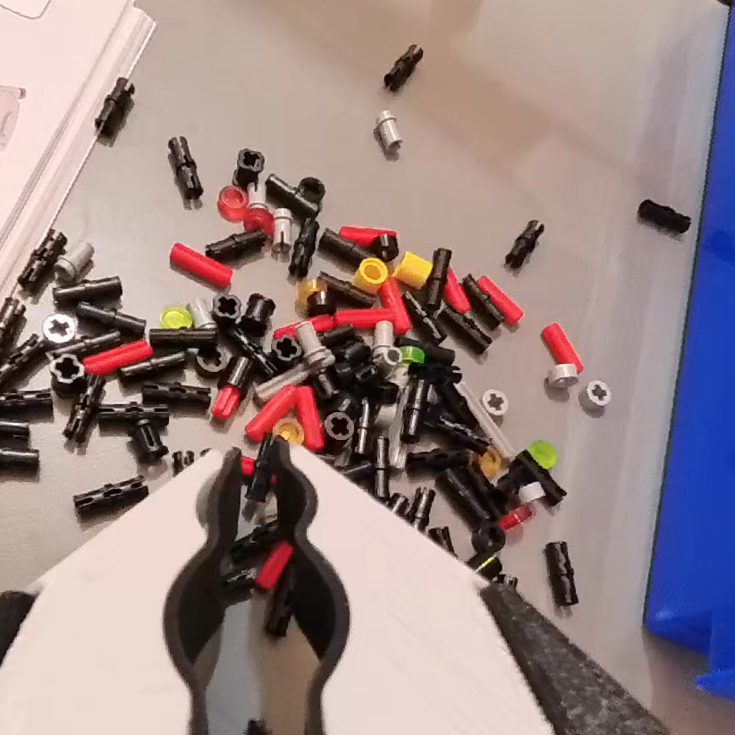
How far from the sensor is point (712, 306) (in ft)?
0.760

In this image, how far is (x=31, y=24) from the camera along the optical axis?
0.201 meters

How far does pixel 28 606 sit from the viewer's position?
8.3 centimetres

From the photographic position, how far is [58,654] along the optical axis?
2.96 inches
